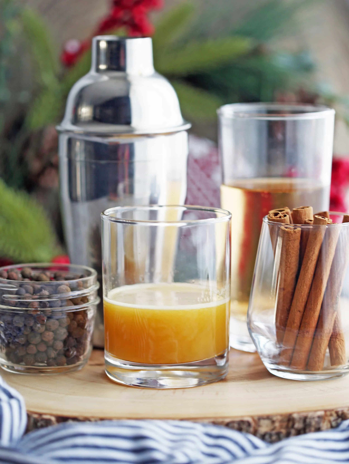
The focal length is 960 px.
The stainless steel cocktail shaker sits 59.3 centimeters from the camera.
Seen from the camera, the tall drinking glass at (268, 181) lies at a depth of 61.4 centimeters.
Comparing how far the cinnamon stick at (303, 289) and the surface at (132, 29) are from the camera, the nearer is the cinnamon stick at (303, 289).
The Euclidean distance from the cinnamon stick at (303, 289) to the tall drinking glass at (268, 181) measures 9.4 centimeters.
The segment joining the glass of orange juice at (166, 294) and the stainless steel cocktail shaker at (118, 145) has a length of 10.2 centimeters.
